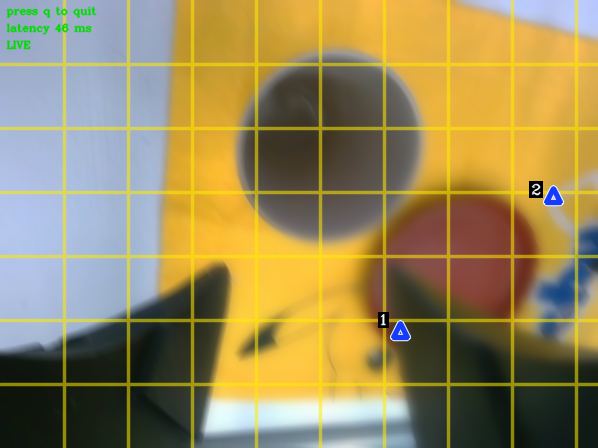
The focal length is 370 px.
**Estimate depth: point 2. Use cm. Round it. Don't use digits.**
Thirty-five centimetres.

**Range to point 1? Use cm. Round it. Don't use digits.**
Thirteen centimetres.

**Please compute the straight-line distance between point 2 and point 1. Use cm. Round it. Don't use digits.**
Thirty-one centimetres.

